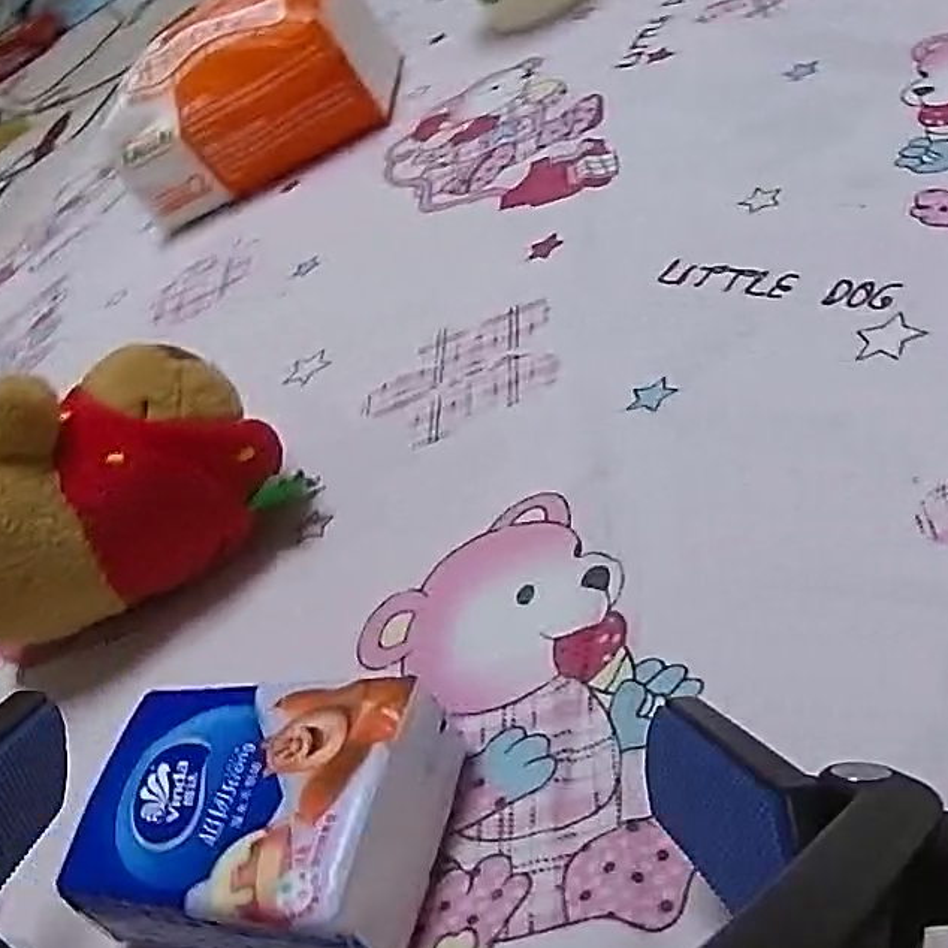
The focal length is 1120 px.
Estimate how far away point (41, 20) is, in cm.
163.8
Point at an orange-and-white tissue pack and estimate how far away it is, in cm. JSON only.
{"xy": [283, 68], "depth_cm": 40.3}
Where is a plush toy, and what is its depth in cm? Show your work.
Pixel: (75, 506)
Edges: (69, 394), (142, 600)
Apparent size = sqrt((142 - 69)**2 + (600 - 394)**2) = 219 px
Real size ~ 4.8 cm
Distance = focal length * real size / apparent size = 1120 * 4.8 / 219 = 24.5 cm
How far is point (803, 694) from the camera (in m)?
0.159
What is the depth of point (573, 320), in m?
0.262
